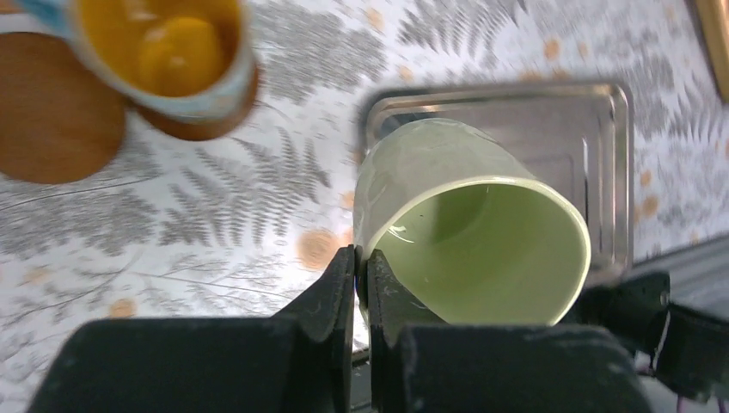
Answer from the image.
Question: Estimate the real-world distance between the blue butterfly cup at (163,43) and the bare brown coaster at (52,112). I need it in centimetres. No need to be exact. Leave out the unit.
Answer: 10

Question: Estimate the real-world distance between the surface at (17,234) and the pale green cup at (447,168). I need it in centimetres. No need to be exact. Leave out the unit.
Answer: 34

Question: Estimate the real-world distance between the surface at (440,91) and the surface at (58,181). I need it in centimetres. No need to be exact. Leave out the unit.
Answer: 34

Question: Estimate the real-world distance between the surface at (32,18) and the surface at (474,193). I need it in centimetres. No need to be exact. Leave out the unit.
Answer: 34

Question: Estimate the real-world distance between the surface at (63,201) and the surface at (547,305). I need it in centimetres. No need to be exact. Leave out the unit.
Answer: 35

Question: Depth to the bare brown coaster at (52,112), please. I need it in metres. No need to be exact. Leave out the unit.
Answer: 0.27

